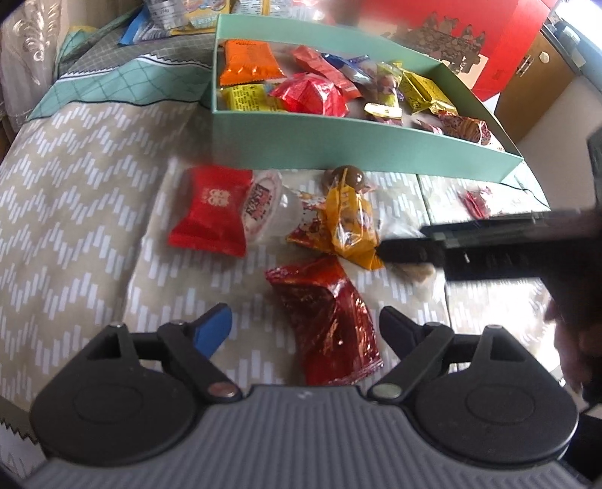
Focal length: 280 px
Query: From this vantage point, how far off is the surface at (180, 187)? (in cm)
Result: About 19.0 cm.
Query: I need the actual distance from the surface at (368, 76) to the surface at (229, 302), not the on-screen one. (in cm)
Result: About 32.6 cm.
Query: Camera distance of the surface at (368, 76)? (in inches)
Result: About 12.5 in.
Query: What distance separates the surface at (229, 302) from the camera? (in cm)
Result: About 16.5 cm.
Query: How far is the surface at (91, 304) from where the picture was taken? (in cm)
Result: About 13.4 cm.
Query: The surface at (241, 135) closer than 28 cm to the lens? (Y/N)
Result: Y.
